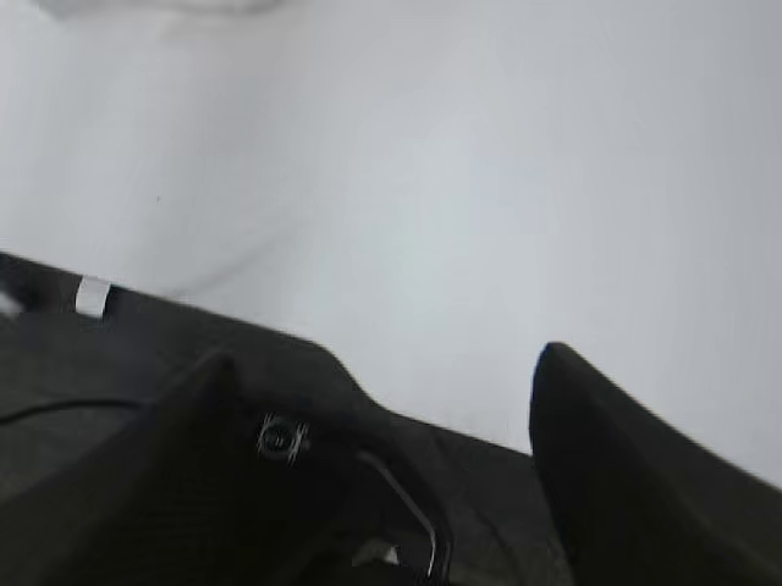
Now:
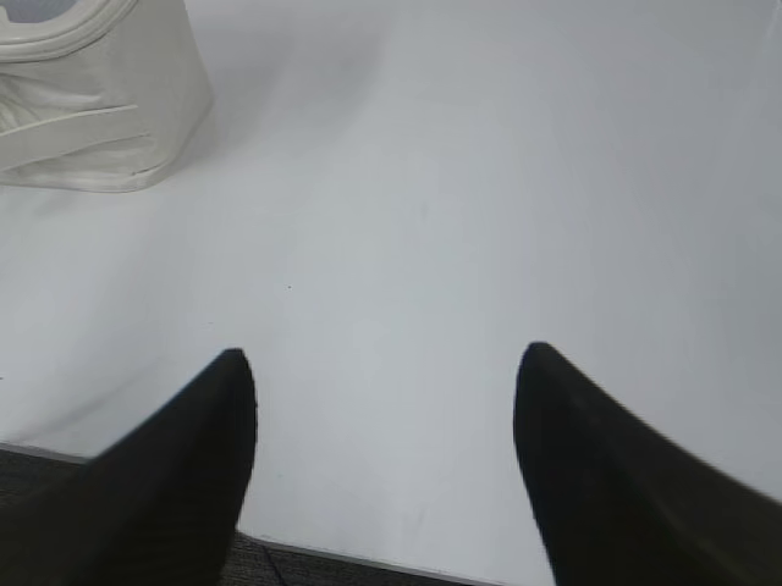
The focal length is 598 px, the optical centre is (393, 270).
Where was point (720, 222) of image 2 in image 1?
out of view
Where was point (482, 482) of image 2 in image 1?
hidden
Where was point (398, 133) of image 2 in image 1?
out of view
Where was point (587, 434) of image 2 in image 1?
on the gripper
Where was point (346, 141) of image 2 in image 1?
out of view
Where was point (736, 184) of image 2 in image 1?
out of view
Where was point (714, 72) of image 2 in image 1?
out of view
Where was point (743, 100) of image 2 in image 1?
out of view
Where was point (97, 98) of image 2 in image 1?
out of view
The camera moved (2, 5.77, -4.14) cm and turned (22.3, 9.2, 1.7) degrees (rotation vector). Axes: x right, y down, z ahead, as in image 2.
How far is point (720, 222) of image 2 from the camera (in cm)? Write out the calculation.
Match in image 1: out of view, so can't triangulate
Depth by eye ≈ 39.2 cm
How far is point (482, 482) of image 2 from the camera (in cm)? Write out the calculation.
Match in image 1: hidden, so can't triangulate
Depth by eye ≈ 31.3 cm
